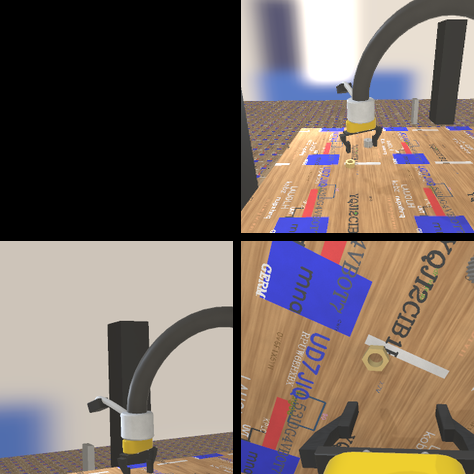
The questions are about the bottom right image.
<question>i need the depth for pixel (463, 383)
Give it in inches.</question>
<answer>7.9</answer>
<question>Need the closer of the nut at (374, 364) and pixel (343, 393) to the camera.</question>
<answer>nut at (374, 364)</answer>
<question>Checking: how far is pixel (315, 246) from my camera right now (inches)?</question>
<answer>7.1</answer>
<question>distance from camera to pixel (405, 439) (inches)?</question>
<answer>9.7</answer>
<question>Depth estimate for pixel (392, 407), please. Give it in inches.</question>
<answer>9.1</answer>
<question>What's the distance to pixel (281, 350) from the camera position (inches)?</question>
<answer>9.0</answer>
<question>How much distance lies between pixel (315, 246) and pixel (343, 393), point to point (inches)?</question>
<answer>6.4</answer>
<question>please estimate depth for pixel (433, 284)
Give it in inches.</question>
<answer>6.6</answer>
